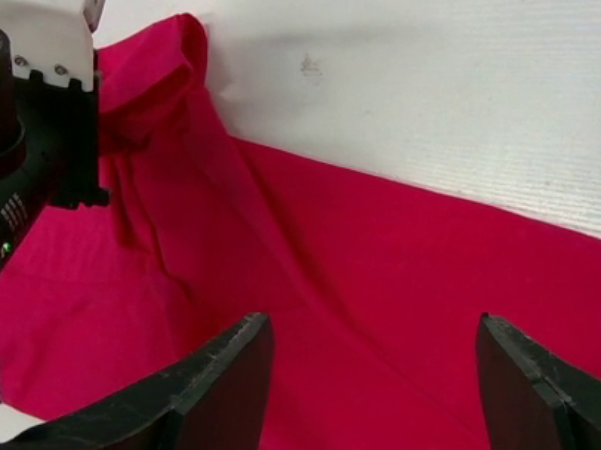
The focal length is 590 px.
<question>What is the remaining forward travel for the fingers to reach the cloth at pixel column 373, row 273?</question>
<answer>13.0 centimeters</answer>
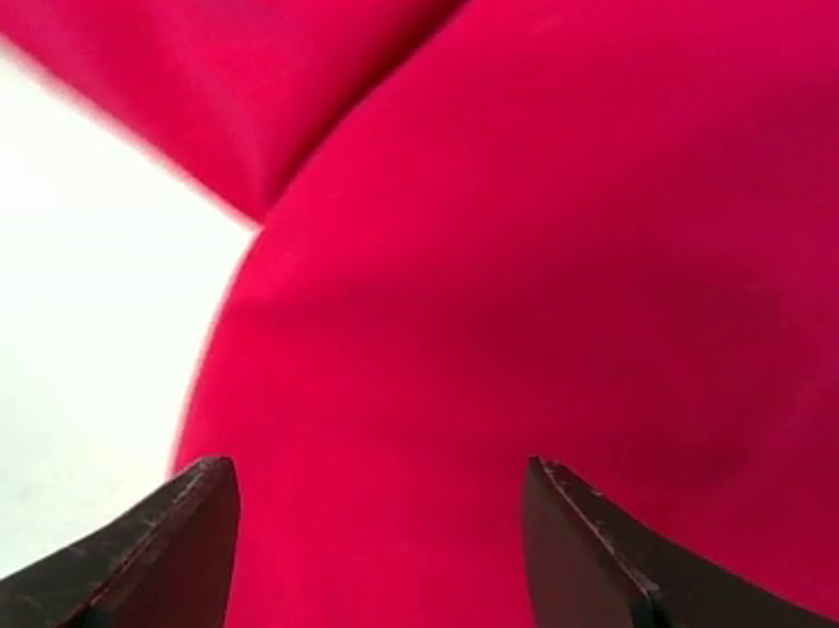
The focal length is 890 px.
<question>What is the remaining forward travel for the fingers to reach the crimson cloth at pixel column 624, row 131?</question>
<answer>8.4 centimeters</answer>
